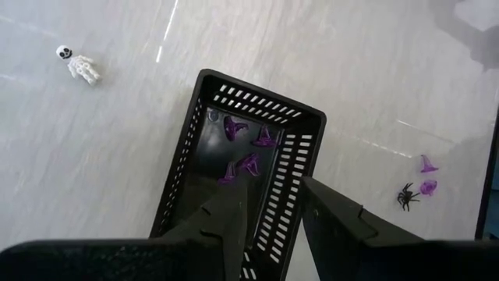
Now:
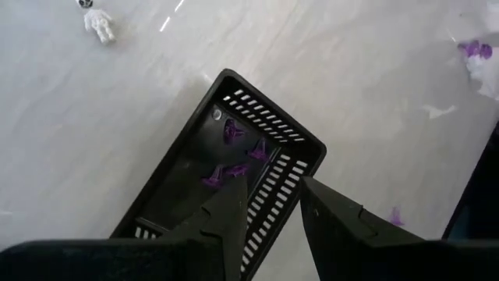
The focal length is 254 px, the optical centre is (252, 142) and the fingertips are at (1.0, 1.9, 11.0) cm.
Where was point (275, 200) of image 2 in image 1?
[291, 183]
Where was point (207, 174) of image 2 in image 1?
[222, 173]
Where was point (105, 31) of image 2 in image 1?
[90, 73]
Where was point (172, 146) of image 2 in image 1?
[173, 159]
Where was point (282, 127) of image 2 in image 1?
[276, 108]
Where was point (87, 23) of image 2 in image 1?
[73, 70]
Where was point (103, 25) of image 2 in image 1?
[86, 68]
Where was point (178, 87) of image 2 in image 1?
[171, 101]
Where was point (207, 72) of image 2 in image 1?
[191, 80]
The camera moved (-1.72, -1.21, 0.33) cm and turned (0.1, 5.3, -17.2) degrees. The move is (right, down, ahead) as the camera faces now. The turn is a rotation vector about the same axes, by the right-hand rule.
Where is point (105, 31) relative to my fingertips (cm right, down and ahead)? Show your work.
In image 1: (90, 73)
Lens distortion: small
With the camera's turn undone = (90, 73) rotated by (-0.1, -5.3, 17.2) degrees = (85, 18)
Shift in x = 85 - 105 = -20 px
Pixels from centre = 85 - 252 = -167 px
Depth = (focal length * move right - pixels from centre * move ahead) / shift = (254 * (-1.72) - (-167) * 0.33) / (-20) = (-436.88 - (-55.11)) / (-20) = -381.77 / (-20) = 19.1 cm
Right of the camera ≈ -11.2 cm
Down from the camera ≈ -8.5 cm
From the fingertips = (right, down, depth) - fingertips = (-11.2, -8.5, 19.1) - (1.0, 1.9, 11.0) = (-12.2, -10.4, 8.1) cm
Would the fingertips close on that exact spot? no
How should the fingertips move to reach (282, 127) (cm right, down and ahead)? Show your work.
In image 1: (276, 108)
Lens distortion: small
With the camera's turn undone = (276, 108) rotated by (-0.1, -5.3, 17.2) degrees = (262, 114)
Shift in x = 262 - 282 = -20 px
Pixels from centre = 262 - 252 = 10 px
Depth = (focal length * move right - pixels from centre * move ahead) / shift = (254 * (-1.72) - 10 * 0.33) / (-20) = (-436.88 - 3.3) / (-20) = -440.18 / (-20) = 22.0 cm
Right of the camera = (x - centre x) * depth / focal length = (282 - 252) * 22.0 / 254 = 2.6 cm
Down from the camera = (y - centre y) * depth / focal length = (127 - 142) * 22.0 / 254 = -1.3 cm
From the fingertips = (right, down, depth) - fingertips = (2.6, -1.3, 22.0) - (1.0, 1.9, 11.0) = (1.6, -3.2, 11.0) cm
Would the fingertips close on that exact spot? no
